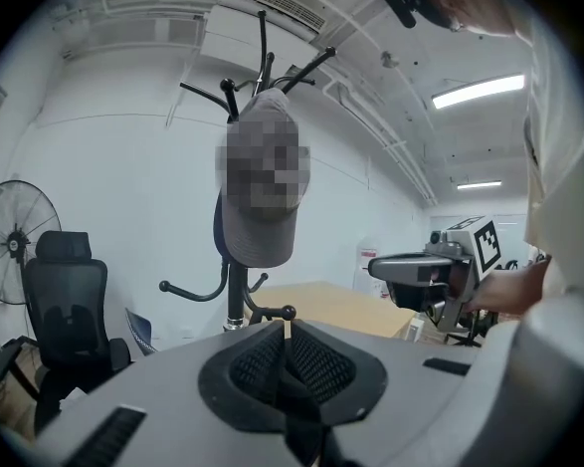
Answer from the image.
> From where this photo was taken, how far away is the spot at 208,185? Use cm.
That's 106.0 centimetres.
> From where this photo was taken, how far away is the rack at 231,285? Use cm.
That's 25.6 centimetres.
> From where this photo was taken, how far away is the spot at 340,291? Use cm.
That's 134.3 centimetres.
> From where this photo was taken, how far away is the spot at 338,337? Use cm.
That's 7.6 centimetres.
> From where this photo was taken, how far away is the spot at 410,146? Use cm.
That's 246.1 centimetres.
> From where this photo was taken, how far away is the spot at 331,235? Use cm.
That's 180.6 centimetres.
